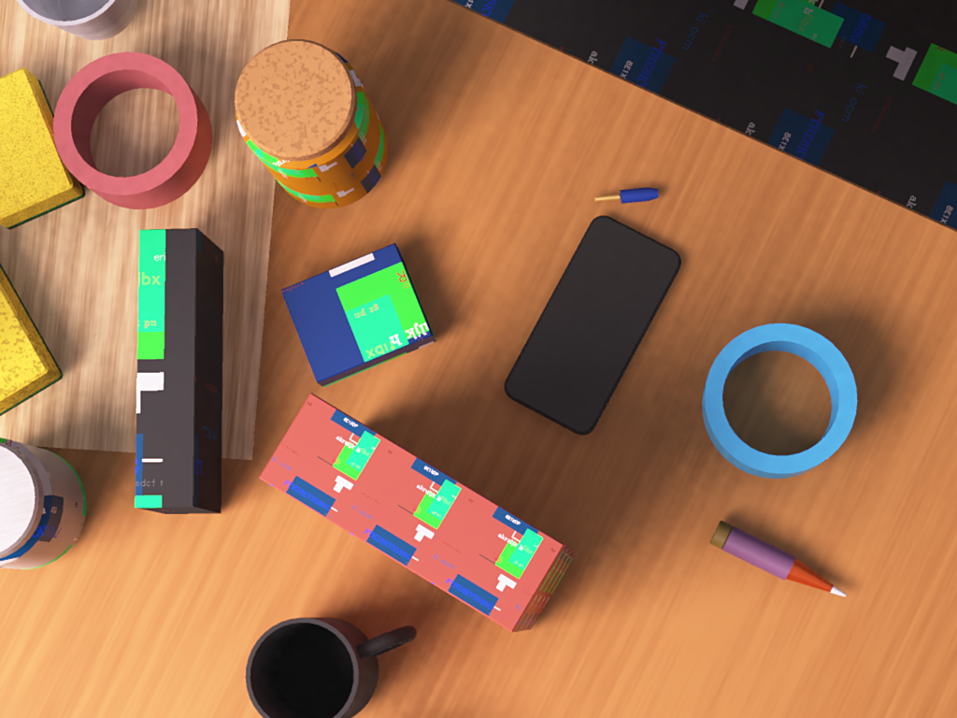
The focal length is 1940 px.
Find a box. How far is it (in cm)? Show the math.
Position in the image: (179, 372)
Edges: (178, 513), (181, 228)
Size in pixels = sqrt((181 - 178)**2 + (513 - 228)**2) = 285 px
Actual size ~ 18.7 cm
Distance from the camera = focal length * actual size / size in pixels = 1940 * 18.7 / 285 = 127.3 cm
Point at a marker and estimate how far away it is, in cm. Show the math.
Position in the image: (767, 557)
Edges: (715, 532), (845, 595)
Size in pixels = sqrt((845 - 715)**2 + (595 - 532)**2) = 144 px
Actual size ~ 9.6 cm
Distance from the camera = focal length * actual size / size in pixels = 1940 * 9.6 / 144 = 129.3 cm
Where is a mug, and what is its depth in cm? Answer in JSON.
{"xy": [317, 667], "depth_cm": 131.9}
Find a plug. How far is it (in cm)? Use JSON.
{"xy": [631, 195], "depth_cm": 133.9}
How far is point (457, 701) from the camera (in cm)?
131.3
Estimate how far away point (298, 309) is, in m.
1.326
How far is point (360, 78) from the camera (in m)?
1.375
